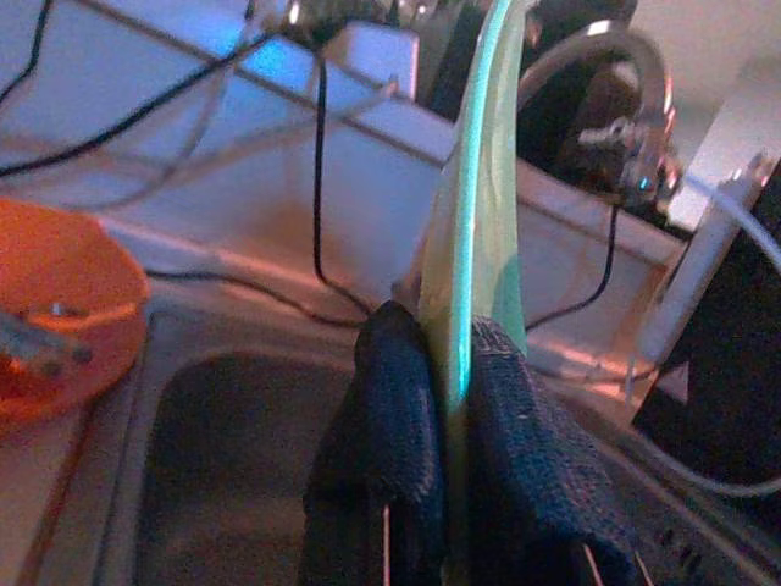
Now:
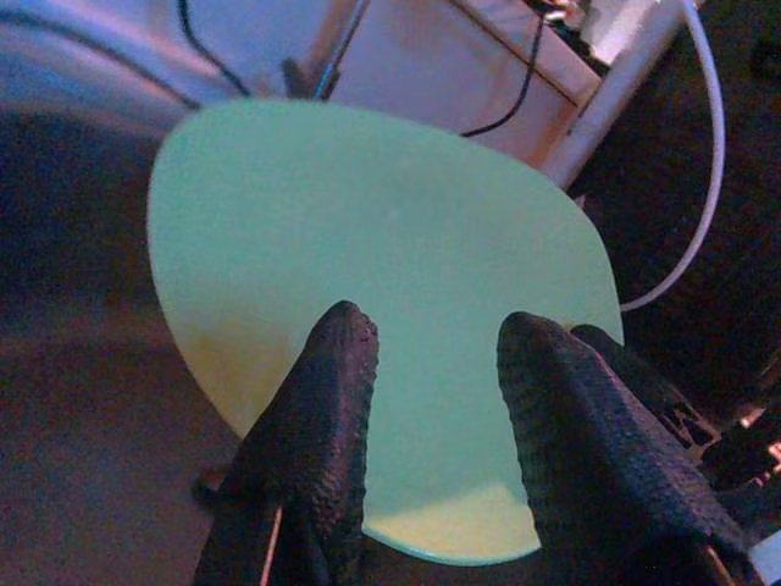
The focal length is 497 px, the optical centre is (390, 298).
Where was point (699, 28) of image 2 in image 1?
[764, 230]
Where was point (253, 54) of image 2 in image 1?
[365, 272]
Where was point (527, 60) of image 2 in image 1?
[607, 242]
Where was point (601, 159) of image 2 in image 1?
[697, 328]
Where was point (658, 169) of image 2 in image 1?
[761, 338]
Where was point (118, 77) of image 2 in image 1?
[263, 305]
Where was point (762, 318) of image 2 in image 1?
out of view
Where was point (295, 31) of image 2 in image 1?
[399, 250]
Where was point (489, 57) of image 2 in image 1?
[570, 245]
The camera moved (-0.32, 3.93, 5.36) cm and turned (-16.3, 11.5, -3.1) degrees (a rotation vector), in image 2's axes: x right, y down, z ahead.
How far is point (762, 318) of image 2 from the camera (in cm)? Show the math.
Match in image 1: out of view, so can't triangulate
Estimated depth ≈ 43.4 cm
